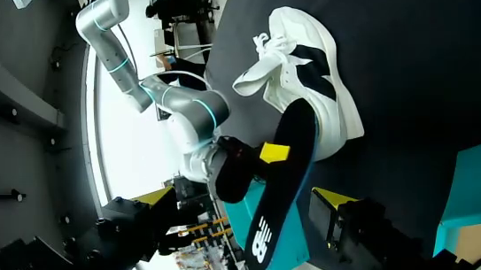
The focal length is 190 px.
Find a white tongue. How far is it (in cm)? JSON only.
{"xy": [254, 78], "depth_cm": 24.8}
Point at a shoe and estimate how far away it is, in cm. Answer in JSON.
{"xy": [297, 65], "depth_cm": 26.1}
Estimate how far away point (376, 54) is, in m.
0.20
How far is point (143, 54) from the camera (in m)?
3.26
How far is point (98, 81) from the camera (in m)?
2.85
